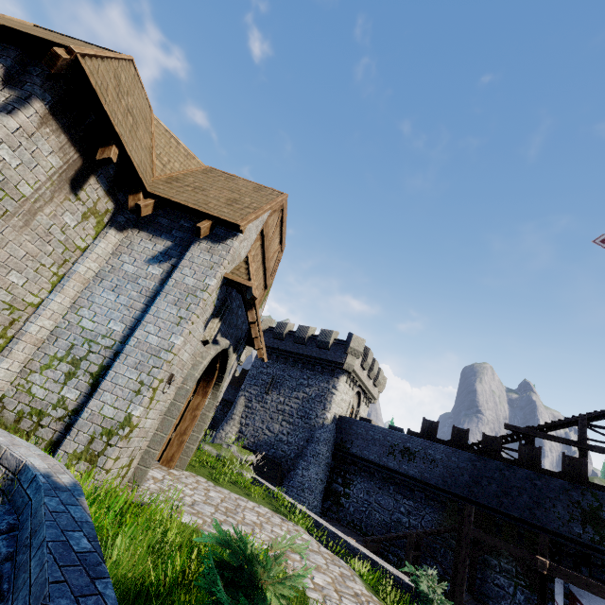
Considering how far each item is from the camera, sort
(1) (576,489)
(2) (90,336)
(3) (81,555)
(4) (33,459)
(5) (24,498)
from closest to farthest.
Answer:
(3) (81,555)
(5) (24,498)
(4) (33,459)
(2) (90,336)
(1) (576,489)

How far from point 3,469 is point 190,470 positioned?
23.4 feet

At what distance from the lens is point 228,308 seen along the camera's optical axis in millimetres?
8297

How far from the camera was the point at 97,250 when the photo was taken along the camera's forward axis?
6.94 m

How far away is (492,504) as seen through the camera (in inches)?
698

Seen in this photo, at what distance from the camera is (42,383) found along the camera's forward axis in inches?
234

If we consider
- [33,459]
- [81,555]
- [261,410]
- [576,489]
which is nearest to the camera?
[81,555]

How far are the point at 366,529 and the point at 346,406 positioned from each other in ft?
29.6

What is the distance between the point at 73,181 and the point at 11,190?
1.16 meters

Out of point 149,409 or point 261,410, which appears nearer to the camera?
point 149,409

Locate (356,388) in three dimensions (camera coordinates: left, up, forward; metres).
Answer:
(-5.24, -8.24, 29.14)

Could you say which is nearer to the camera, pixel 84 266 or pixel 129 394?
pixel 129 394

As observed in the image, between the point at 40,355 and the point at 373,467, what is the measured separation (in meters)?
22.3

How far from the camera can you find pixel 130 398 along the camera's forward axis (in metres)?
5.78

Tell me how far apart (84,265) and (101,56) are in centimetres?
410

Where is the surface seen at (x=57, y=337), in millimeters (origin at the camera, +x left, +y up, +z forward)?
(5129, -741, 6324)

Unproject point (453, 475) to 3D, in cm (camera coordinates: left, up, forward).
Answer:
(-970, -1110, 1947)

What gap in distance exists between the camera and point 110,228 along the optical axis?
7.16 metres

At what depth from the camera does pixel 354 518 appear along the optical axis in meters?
21.6

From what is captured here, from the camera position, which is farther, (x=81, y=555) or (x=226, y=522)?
(x=226, y=522)

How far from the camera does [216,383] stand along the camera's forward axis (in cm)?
1045

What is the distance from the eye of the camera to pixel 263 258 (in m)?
10.6

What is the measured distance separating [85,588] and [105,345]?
16.7 feet
